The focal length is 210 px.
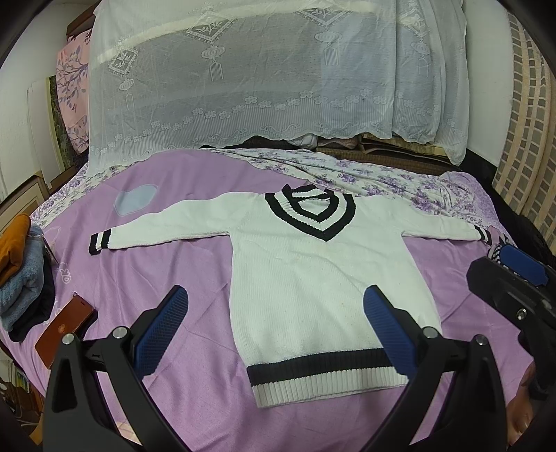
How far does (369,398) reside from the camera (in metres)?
0.170

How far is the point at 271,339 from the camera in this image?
9.41 inches

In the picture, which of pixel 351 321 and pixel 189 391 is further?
pixel 351 321

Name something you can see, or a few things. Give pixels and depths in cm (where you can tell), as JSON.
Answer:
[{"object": "brown wallet-like case", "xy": [64, 330]}, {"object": "purple bedsheet", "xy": [167, 264], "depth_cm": 33.4}, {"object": "small white knit sweater", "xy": [323, 278], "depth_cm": 31.4}]

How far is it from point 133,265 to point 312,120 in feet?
2.492

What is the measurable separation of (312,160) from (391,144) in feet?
1.227

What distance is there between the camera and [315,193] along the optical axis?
20.76 inches

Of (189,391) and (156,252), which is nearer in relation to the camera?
(189,391)

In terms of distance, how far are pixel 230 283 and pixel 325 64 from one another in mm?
793

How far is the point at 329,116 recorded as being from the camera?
0.718 m

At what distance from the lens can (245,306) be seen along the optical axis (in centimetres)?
28.1

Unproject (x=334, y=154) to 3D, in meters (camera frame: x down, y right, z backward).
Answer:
(-0.289, 0.234, -0.787)

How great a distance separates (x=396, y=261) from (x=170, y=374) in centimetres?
39.9

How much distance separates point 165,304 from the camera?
0.285 feet

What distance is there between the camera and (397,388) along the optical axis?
0.564 ft

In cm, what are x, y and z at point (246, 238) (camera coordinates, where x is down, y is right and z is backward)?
(1.9, -5.3, -39.2)

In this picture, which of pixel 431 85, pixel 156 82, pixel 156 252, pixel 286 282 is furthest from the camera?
pixel 156 82

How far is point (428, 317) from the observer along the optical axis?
242 millimetres
